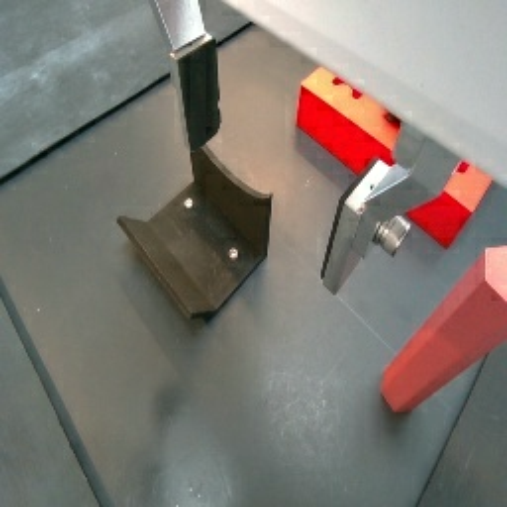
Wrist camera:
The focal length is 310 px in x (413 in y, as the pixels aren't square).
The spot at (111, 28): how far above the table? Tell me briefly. Its height is 57 millimetres.
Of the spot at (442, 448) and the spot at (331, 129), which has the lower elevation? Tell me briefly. It's the spot at (442, 448).
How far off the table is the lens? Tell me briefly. It's 285 millimetres up.
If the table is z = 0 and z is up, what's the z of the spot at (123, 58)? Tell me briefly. Its height is 34 millimetres.
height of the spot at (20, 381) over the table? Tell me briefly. It's 21 millimetres up.
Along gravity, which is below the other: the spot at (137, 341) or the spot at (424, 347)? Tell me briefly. The spot at (137, 341) is lower.
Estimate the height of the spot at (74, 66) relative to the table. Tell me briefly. Its height is 46 millimetres.
